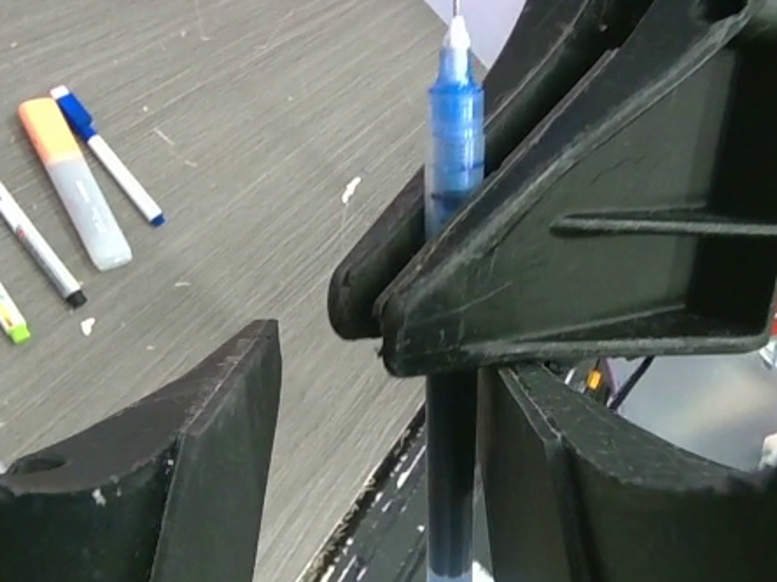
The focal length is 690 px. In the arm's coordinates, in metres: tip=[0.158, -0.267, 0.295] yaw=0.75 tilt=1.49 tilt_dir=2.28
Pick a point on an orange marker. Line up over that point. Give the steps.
Orange marker: at (55, 142)
Spot straight below the gripper: (373, 335)
Offset right in the picture ≈ -0.084 m
Offset up in the picture ≈ 0.221 m
Picture right, in the arm's axes = (cos(yaw), sin(yaw)) = (cos(0.75), sin(0.75)) = (0.732, 0.682)
Picture up, in the arm's axes = (-sin(yaw), cos(yaw)) = (-0.682, 0.732)
Move = offset right × picture right + offset up × picture up = -0.084 × (0.732, 0.682) + 0.221 × (-0.682, 0.732) = (-0.212, 0.104) m
New position = tip + move = (0.158, -0.267) + (-0.212, 0.104) = (-0.054, -0.163) m
Distance to move = √((-0.212)² + 0.104²) = 0.236 m
Lined up already (within 0.02 m)? 0.236 ≥ 0.02, so no
